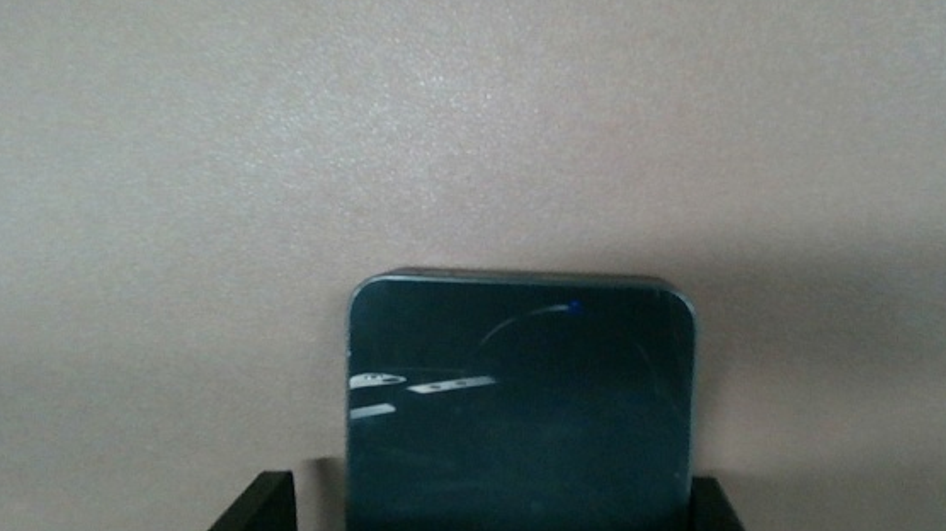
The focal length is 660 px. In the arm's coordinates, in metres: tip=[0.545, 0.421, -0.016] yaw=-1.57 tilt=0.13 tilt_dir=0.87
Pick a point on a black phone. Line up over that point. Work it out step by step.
Black phone: pixel (518, 438)
Where the gripper would land: (495, 492)
Gap right in the picture ≈ 0.009 m
Gap up in the picture ≈ 0.021 m
Picture right, in the arm's axes = (cos(yaw), sin(yaw)) = (cos(-1.57), sin(-1.57)) = (0.001, -1.000)
Picture up, in the arm's axes = (-sin(yaw), cos(yaw)) = (1.000, 0.001)
Move = gap right × picture right + gap up × picture up = 0.009 × (0.001, -1.000) + 0.021 × (1.000, 0.001) = (0.021, -0.009) m
Goal = tip + move = (0.545, 0.421) + (0.021, -0.009) = (0.566, 0.412) m
Distance to move = √(0.021² + (-0.009)²) = 0.023 m
Lined up before moving (within 0.02 m)? 0.023 ≥ 0.02, so no
